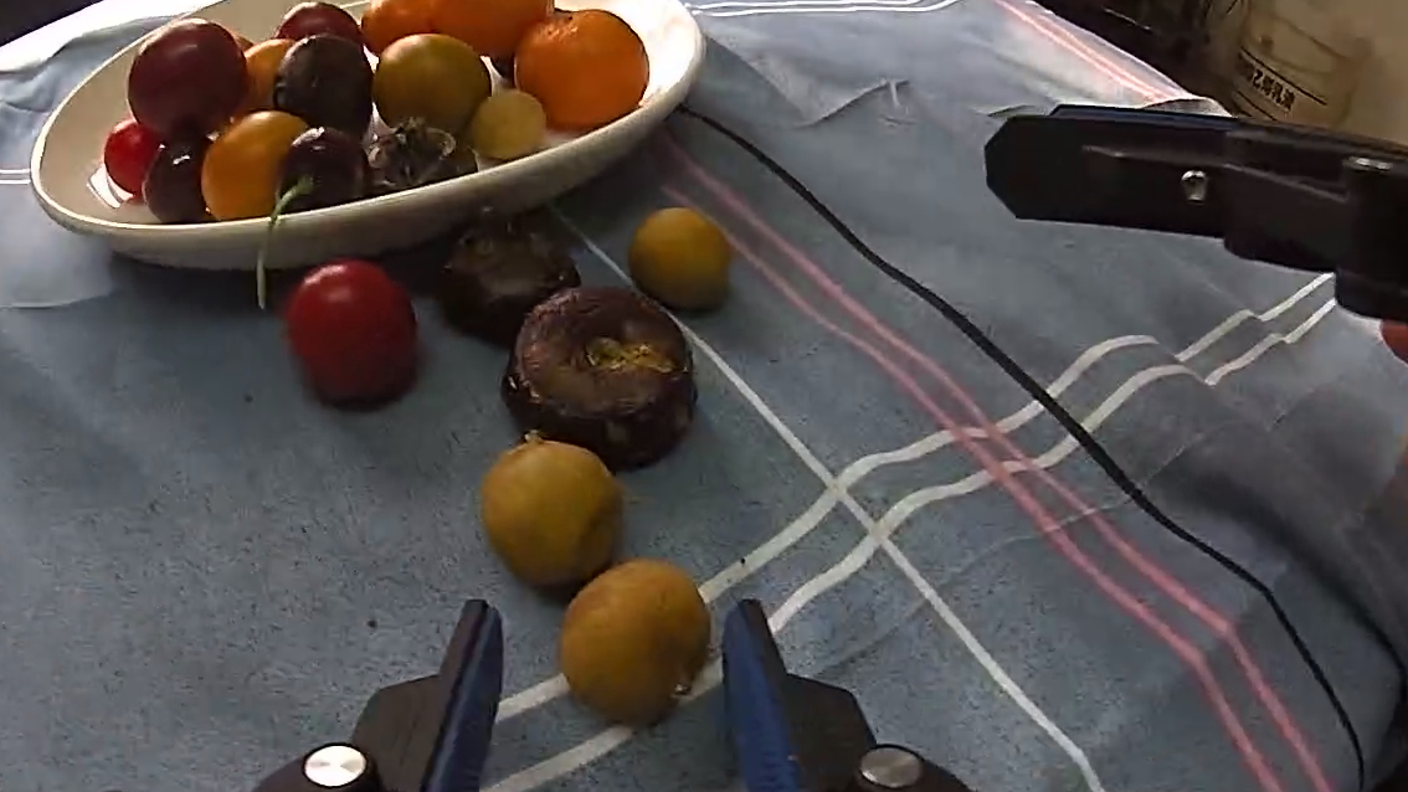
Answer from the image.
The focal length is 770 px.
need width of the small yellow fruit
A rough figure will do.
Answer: 3 cm
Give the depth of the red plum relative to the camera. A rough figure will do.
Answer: 16 cm
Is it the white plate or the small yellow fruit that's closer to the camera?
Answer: The small yellow fruit
